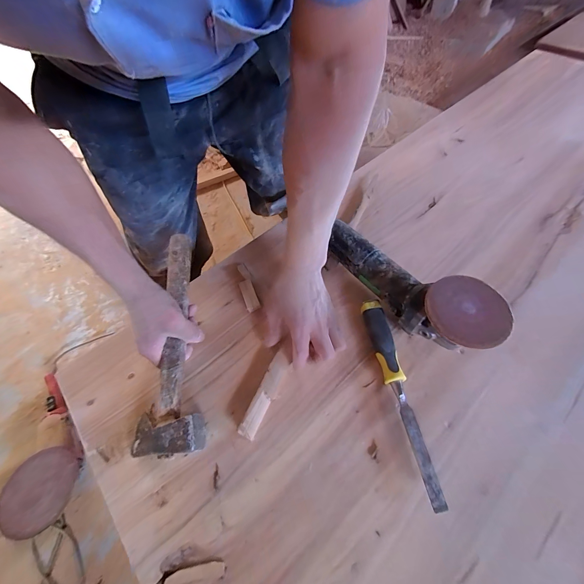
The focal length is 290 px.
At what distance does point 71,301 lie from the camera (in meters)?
1.204

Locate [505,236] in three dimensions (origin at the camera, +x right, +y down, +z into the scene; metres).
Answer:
(0.395, -0.103, 0.536)

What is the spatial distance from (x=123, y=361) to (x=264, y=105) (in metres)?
0.449

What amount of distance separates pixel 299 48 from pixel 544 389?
48.9 centimetres

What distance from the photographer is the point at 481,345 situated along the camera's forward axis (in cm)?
31.4

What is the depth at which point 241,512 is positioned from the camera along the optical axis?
0.333 metres

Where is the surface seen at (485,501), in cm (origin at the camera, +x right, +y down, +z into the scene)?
(21.7, 23.5, 32.6)

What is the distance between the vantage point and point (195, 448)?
0.341 metres

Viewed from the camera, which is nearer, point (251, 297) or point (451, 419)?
point (451, 419)

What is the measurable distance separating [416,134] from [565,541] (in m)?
0.778

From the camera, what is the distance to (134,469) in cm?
36.4

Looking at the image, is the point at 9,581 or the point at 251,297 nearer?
the point at 251,297

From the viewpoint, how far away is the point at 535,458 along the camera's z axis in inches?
13.48

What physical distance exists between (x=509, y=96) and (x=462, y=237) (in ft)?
1.864

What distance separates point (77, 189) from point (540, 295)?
2.180ft

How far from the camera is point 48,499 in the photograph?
671mm

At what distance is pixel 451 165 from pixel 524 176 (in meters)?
0.148

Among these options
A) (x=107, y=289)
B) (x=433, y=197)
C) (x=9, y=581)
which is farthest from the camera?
(x=107, y=289)

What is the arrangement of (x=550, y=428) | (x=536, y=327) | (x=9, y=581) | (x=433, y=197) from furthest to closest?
(x=9, y=581), (x=433, y=197), (x=536, y=327), (x=550, y=428)

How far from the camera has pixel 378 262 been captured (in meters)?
0.429

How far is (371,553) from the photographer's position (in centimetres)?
30.6

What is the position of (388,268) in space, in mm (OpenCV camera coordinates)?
(140, -34, 422)

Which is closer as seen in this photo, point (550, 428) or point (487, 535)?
point (487, 535)
